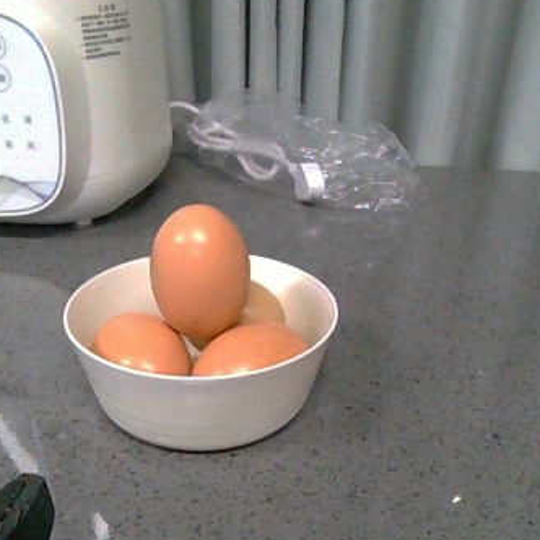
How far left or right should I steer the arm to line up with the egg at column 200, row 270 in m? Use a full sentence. Measured left/right from the fingertips, the egg at column 200, row 270 sits 0.029 meters left.
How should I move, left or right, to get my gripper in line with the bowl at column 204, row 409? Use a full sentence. Relative to the gripper, the bowl at column 204, row 409 is on the left.
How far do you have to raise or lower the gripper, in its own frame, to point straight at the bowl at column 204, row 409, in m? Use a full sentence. The TCP, moving up or down in the gripper's frame to center on the bowl at column 204, row 409, needs to go 0.076 meters down.
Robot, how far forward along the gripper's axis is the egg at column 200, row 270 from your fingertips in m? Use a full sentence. Measured along the approach axis, the fingertips are short of the egg at column 200, row 270 by 0.170 meters.
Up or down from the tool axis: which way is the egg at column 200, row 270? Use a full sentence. In the gripper frame, the vertical direction toward the egg at column 200, row 270 is down.
